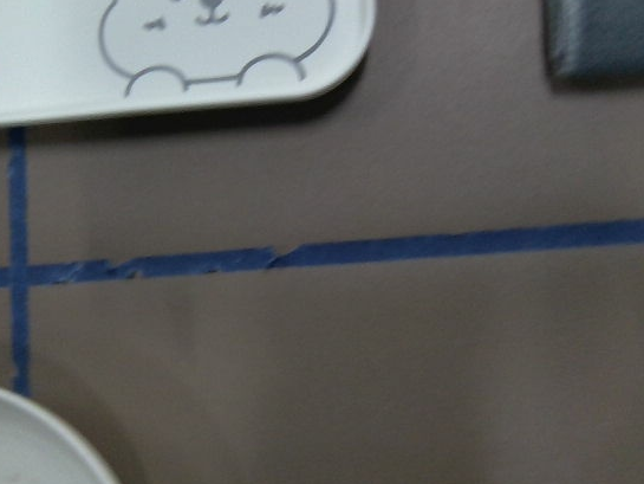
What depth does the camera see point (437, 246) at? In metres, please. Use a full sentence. From the lens, point (437, 246) is about 0.245 metres away.
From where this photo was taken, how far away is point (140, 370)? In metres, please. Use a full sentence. Looking through the camera, point (140, 370) is about 0.257 metres away.
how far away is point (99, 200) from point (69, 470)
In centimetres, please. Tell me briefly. Straight-line distance, point (69, 470) to point (99, 200): 12.8 centimetres.
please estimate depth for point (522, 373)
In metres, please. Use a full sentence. The depth of point (522, 373) is 0.239 metres.
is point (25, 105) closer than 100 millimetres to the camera Nope.
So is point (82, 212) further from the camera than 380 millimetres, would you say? Nope.
